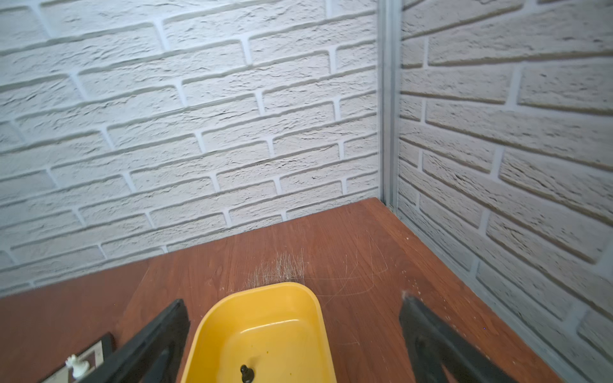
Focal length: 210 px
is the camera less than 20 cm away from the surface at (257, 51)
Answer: Nope
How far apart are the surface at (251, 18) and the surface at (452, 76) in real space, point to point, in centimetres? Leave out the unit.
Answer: 35.7
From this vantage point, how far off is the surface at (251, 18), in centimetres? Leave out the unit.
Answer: 40.2
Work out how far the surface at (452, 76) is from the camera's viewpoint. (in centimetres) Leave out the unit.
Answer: 33.1
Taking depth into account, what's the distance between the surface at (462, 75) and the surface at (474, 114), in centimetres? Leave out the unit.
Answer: 5.7
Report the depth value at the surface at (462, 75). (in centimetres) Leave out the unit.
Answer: 31.6
